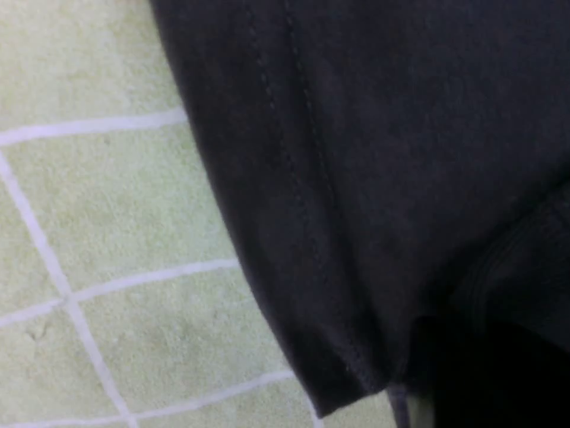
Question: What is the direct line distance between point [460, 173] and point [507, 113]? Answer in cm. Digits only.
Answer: 1.4

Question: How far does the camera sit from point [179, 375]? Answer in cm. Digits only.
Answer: 13.7

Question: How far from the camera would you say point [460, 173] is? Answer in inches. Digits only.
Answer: 4.2

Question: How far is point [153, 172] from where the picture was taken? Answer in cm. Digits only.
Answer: 10.6

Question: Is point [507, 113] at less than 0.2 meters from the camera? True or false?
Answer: True.

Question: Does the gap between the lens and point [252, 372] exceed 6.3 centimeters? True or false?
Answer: True.

